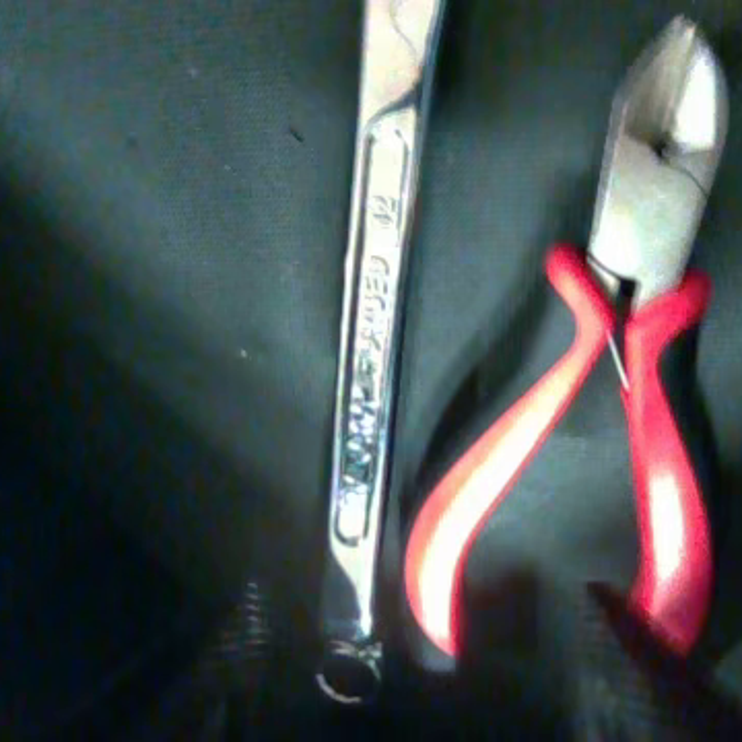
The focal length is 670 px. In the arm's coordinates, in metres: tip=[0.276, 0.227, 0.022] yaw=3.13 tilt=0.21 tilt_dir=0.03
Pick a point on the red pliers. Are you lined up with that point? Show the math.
Red pliers: pixel (666, 114)
Going straight down, the gripper lands at: (442, 521)
Gap right in the picture ≈ 0.026 m
Gap up in the picture ≈ 0.065 m
Picture right, in the arm's axes = (cos(yaw), sin(yaw)) = (cos(3.13), sin(3.13)) = (-1.000, 0.012)
Picture up, in the arm's axes = (-sin(yaw), cos(yaw)) = (-0.012, -1.000)
Move = gap right × picture right + gap up × picture up = 0.026 × (-1.000, 0.012) + 0.065 × (-0.012, -1.000) = (-0.027, -0.065) m
New position = tip + move = (0.276, 0.227) + (-0.027, -0.065) = (0.249, 0.162) m
Distance to move = √((-0.027)² + (-0.065)²) = 0.070 m
Lined up (within 0.02 m)? 0.070 ≥ 0.02, so no
